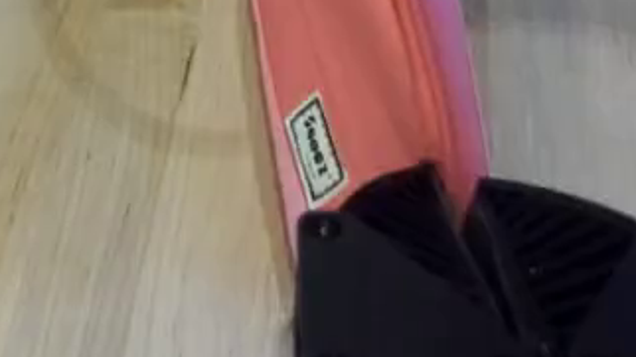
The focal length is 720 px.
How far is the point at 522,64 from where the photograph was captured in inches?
12.96

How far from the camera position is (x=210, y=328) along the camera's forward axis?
0.27m

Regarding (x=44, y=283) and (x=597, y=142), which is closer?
(x=44, y=283)

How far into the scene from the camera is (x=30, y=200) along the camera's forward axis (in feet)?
0.97

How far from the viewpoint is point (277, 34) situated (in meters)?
0.27

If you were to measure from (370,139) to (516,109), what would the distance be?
0.12 metres

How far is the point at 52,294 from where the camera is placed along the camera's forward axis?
0.28 meters

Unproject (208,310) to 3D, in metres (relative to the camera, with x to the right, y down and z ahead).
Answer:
(-0.042, 0.050, 0.277)

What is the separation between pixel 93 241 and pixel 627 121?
232mm

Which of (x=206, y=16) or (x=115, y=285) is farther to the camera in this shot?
(x=206, y=16)

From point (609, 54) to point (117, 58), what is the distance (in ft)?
0.74

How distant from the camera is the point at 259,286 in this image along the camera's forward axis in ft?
0.93

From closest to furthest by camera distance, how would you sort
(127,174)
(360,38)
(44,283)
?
1. (360,38)
2. (44,283)
3. (127,174)

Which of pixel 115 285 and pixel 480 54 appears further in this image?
pixel 480 54

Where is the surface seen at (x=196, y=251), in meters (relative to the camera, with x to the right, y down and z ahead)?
(-0.049, 0.029, 0.287)

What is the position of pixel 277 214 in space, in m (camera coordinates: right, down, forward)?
(-0.017, 0.014, 0.295)

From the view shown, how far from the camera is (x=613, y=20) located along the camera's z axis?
34.0 cm

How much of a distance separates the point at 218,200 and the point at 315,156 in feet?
0.24

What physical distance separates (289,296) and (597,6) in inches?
7.96

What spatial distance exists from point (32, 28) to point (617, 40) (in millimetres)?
274

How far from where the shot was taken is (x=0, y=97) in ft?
1.03

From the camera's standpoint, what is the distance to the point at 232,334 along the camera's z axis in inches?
10.78

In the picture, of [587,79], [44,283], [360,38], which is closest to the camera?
[360,38]
